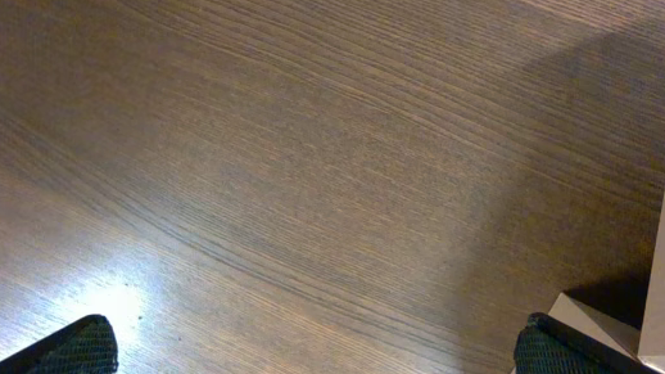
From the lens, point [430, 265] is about 323 millimetres away.
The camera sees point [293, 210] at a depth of 335 millimetres.
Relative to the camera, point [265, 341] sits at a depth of 352 millimetres.
